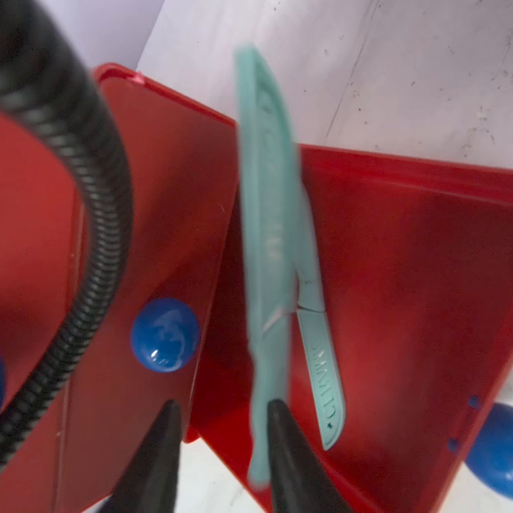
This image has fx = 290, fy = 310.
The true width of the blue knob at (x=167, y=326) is 0.026 metres.
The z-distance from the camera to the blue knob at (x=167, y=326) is 0.108 metres.
